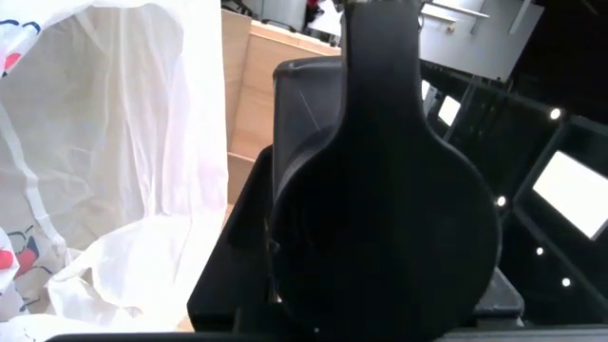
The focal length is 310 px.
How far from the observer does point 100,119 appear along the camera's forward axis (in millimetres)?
306

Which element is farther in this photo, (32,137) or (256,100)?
(256,100)

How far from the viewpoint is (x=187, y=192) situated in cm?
34.0

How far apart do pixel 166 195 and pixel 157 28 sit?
0.550 ft

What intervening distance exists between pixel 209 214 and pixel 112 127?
0.13 metres

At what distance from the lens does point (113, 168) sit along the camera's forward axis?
0.33 m

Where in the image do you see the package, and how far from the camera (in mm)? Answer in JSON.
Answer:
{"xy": [123, 152], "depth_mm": 328}

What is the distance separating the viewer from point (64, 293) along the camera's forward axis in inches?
11.52

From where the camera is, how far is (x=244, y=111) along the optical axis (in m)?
0.76

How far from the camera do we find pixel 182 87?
11.59 inches

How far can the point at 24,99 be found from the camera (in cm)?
22.2

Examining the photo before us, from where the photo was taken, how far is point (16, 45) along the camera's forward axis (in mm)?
153

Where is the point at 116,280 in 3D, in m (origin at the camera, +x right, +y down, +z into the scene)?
(-0.189, 0.113, 0.315)

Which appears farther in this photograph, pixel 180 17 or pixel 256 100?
pixel 256 100

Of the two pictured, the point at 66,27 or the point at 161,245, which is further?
the point at 161,245

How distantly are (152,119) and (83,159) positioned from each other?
0.07 meters

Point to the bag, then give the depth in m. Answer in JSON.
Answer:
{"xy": [104, 162], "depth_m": 0.323}

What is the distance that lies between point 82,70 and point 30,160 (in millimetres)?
86

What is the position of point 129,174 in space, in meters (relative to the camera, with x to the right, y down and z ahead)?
(-0.188, 0.005, 0.336)
